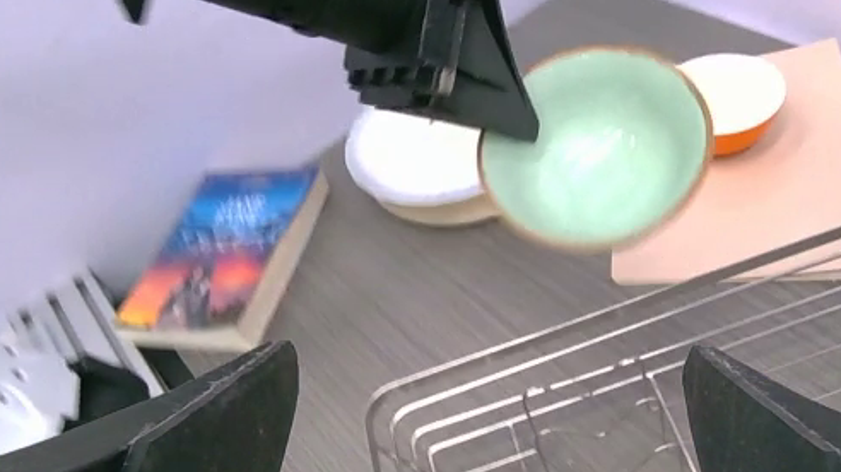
Against the orange bowl at [742, 88], in depth from the camera, the mint-green bowl at [621, 154] is closer.
To reach the book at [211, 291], the orange bowl at [742, 88] would have to move horizontally in the image, toward the left.
Pushing the mint-green bowl at [621, 154] to the book moves it, in depth from the camera, farther
Moving the book over to the mint-green bowl at [621, 154] requires a horizontal shift in the frame to the right.
The vertical direction in the picture that takes the book to the orange bowl at [742, 88] is up.
the on-screen vertical direction for getting the mint-green bowl at [621, 154] to the book is down
